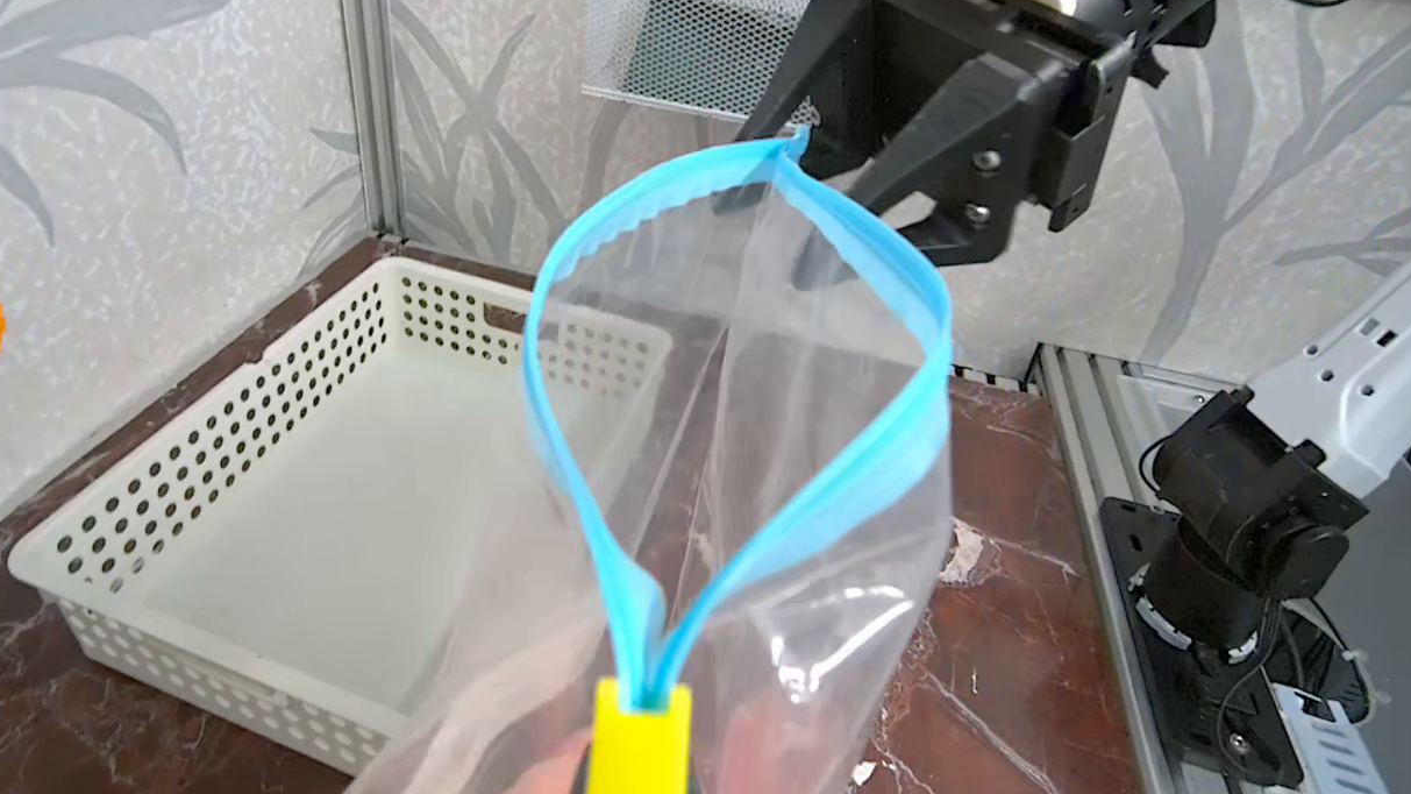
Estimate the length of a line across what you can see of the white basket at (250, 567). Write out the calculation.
True span ≈ 33.6 cm
Edge pixels: (182, 698), (388, 258)
Span in the image = √((388 − 182)² + (698 − 258)²) = 486 px
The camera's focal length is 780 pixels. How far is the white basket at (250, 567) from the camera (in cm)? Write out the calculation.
Distance from the camera = focal length × true span ÷ span in the image = 780 × 33.6 ÷ 486 = 53.9 cm
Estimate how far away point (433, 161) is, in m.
0.890
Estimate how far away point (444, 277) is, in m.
0.639
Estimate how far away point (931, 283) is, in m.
0.191
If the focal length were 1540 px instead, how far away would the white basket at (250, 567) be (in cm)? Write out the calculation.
Distance from the camera = focal length × true span ÷ span in the image = 1540 × 33.6 ÷ 486 = 106.5 cm
